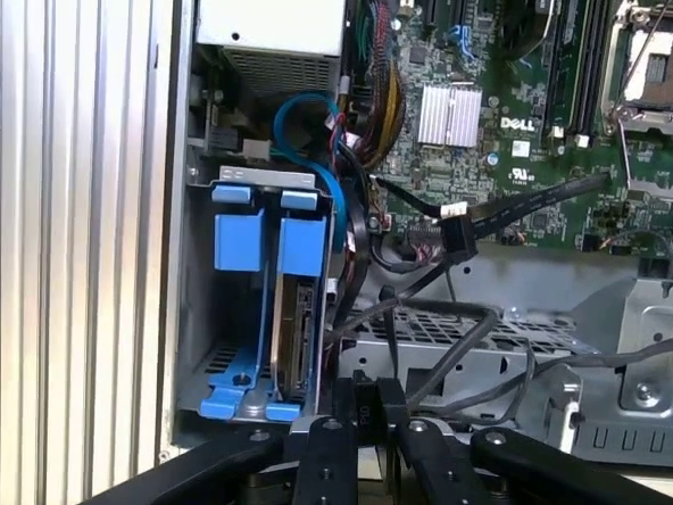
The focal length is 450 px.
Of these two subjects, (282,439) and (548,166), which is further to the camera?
(548,166)

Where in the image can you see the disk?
(291,328)

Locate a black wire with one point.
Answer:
[456, 232]

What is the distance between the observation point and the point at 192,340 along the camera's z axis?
0.248 meters

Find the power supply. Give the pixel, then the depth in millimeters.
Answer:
(273, 15), 190 millimeters

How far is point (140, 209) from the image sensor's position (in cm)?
35.8

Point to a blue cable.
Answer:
(280, 125)

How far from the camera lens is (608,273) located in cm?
37.0

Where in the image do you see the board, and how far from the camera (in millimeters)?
[511, 94], 338 millimeters

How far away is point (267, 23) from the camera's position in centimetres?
19.0

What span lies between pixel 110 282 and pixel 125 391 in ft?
0.308

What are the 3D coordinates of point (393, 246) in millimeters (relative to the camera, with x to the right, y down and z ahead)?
(45, -5, 352)

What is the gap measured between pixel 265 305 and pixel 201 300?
0.129 feet

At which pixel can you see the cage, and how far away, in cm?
(263, 178), 20.6 cm

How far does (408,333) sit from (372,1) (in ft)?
0.671

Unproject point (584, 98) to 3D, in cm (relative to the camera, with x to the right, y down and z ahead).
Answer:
(18.4, -11.4, 33.4)

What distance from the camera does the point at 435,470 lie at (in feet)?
0.310

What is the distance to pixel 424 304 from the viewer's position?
34.4cm

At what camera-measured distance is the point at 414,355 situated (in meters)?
0.278

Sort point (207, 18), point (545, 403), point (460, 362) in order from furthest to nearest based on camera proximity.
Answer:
point (460, 362) > point (545, 403) > point (207, 18)

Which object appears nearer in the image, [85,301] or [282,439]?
[282,439]

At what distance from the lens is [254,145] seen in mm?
255
